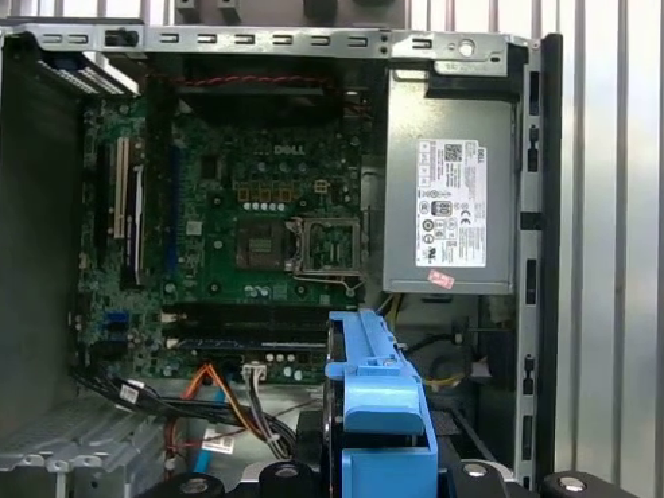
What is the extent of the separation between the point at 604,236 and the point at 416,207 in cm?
25.5

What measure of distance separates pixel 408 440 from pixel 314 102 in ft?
0.896

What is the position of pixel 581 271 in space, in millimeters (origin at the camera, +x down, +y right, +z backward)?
(20, 227, -484)

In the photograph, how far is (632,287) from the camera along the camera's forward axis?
1.587 ft

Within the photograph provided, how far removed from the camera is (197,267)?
0.464m

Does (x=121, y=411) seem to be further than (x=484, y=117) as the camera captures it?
Yes

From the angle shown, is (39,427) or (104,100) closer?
(39,427)

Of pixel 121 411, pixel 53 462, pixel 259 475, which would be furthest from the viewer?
pixel 121 411

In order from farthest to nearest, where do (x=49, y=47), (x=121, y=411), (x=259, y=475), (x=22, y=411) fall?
(x=121, y=411) → (x=22, y=411) → (x=49, y=47) → (x=259, y=475)

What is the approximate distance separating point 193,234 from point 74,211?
102mm

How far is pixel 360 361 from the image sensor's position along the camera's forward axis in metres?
0.153

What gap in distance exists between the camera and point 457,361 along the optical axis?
1.551 feet

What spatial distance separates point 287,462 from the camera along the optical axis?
0.390 feet

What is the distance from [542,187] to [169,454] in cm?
33.1

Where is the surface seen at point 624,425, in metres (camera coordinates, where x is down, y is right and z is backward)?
(0.161, 0.266, -0.486)

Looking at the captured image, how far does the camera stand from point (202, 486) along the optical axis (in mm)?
111

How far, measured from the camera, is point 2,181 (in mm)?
321

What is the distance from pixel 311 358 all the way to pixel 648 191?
1.119ft

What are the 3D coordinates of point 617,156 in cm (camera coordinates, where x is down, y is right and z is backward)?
(-8.5, 26.2, -48.2)

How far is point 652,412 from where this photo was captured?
486 mm

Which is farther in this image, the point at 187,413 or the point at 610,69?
the point at 610,69

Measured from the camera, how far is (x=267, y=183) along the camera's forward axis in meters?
0.463

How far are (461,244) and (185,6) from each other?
0.316 meters
